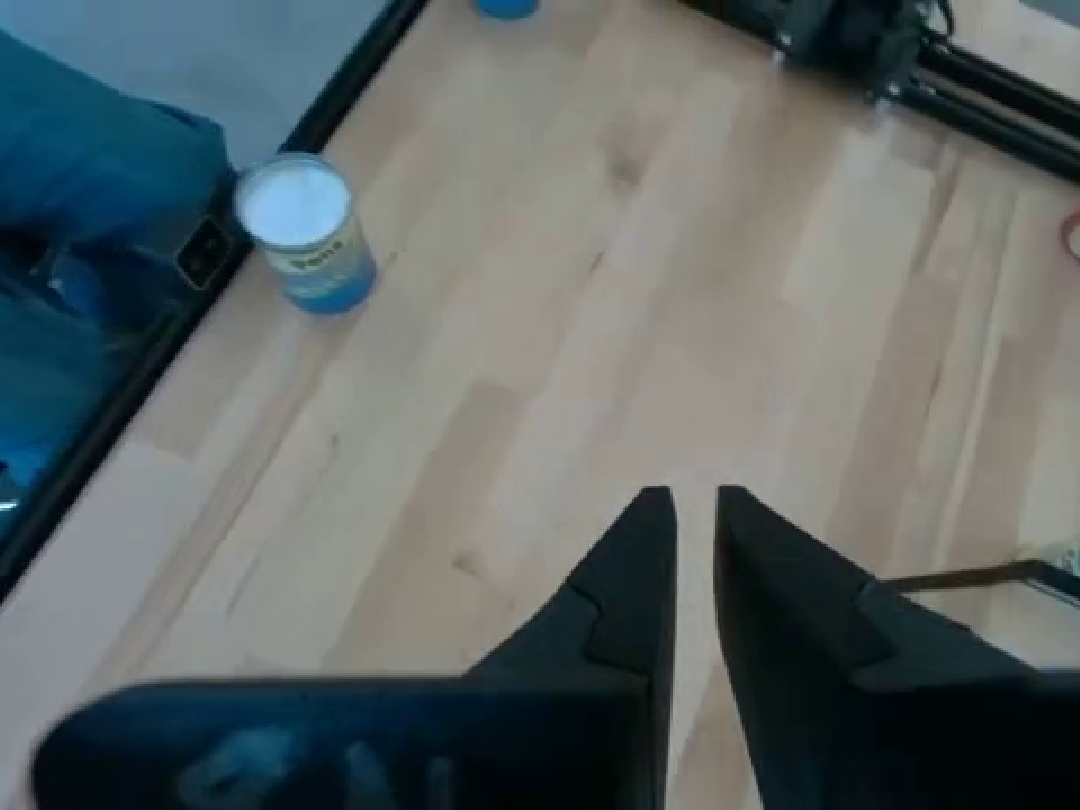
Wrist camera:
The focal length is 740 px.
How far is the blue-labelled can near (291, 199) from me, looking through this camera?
Approximately 45.7 cm.
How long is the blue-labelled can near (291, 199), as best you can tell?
Somewhere around 11.0 cm.
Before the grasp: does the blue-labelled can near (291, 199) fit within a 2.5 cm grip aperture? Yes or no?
No.
